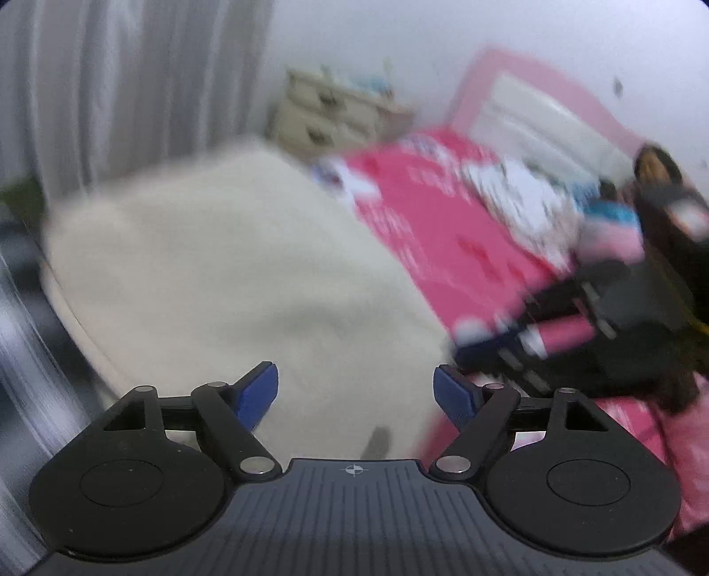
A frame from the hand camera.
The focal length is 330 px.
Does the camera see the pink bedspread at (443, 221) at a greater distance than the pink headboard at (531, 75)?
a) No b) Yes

a

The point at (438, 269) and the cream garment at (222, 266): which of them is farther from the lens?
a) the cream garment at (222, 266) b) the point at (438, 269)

b

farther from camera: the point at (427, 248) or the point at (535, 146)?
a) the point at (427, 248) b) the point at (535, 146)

b

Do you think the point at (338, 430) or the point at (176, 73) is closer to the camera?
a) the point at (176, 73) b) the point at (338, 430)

b

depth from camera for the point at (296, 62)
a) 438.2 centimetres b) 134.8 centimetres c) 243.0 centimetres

b

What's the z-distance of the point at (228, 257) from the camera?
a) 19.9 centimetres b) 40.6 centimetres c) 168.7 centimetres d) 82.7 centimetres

a

